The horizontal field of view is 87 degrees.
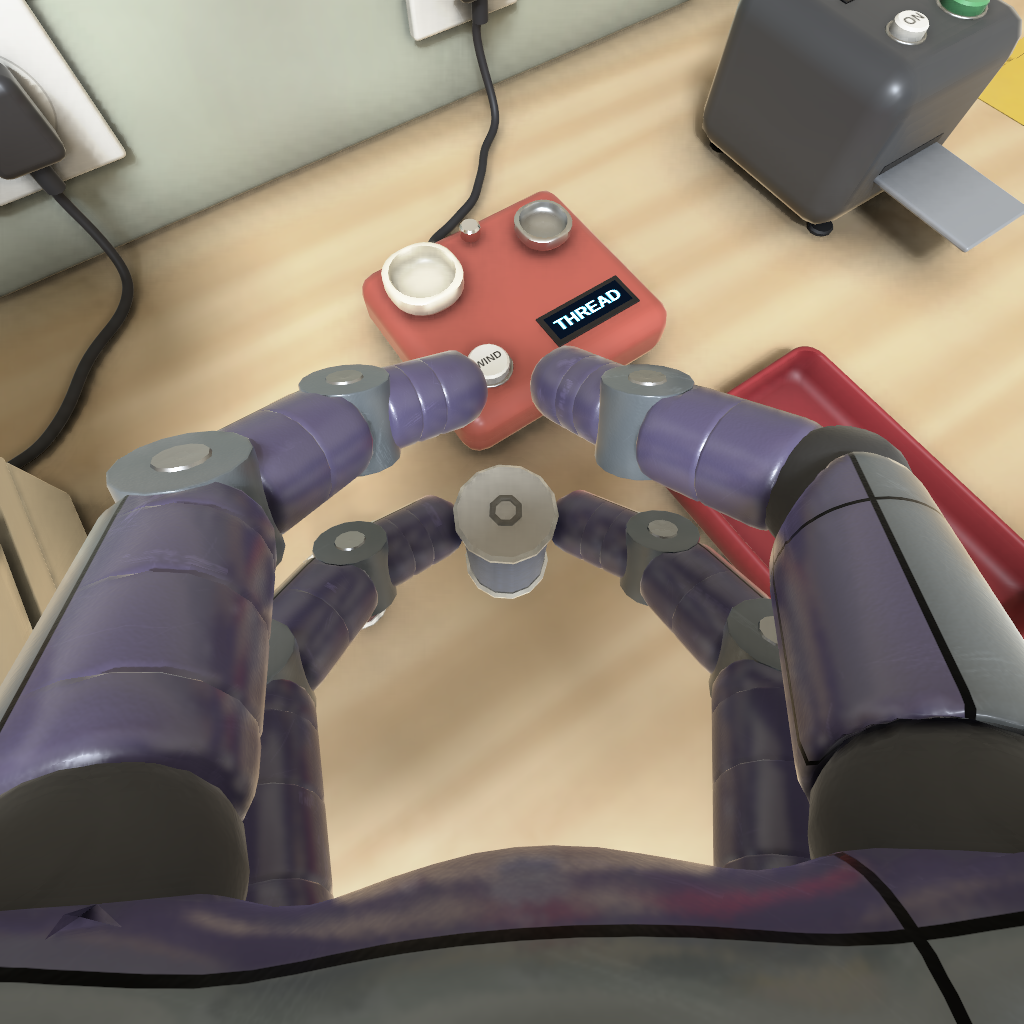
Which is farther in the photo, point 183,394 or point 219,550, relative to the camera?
point 183,394

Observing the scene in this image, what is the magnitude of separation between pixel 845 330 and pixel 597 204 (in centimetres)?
18.7

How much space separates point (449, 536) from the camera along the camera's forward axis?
0.507 feet

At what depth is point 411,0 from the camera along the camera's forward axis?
1.105ft

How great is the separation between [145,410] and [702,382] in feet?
1.09

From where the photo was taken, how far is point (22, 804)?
0.04 m

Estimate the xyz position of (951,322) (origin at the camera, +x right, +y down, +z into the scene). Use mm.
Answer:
(284, -122, 346)

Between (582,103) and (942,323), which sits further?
(582,103)

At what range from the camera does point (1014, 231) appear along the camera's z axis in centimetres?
37.5

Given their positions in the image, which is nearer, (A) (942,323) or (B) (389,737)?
(B) (389,737)

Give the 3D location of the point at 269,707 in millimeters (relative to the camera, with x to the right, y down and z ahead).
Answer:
(-45, 36, 99)

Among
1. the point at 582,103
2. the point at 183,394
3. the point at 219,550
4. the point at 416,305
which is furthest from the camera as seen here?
the point at 582,103

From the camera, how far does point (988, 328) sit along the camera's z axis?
34.5 centimetres

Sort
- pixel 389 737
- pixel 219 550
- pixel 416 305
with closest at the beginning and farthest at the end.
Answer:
1. pixel 219 550
2. pixel 389 737
3. pixel 416 305

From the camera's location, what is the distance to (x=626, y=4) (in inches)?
17.08

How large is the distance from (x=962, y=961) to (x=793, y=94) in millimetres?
428

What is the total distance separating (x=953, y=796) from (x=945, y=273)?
1.482ft

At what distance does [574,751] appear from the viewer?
0.25m

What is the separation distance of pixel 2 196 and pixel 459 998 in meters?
0.44

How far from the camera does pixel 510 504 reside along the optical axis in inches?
5.95

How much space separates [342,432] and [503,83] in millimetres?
458

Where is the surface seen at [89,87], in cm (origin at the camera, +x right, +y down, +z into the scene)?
(-22.8, -22.9, 28.9)

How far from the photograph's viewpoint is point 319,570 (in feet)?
0.43
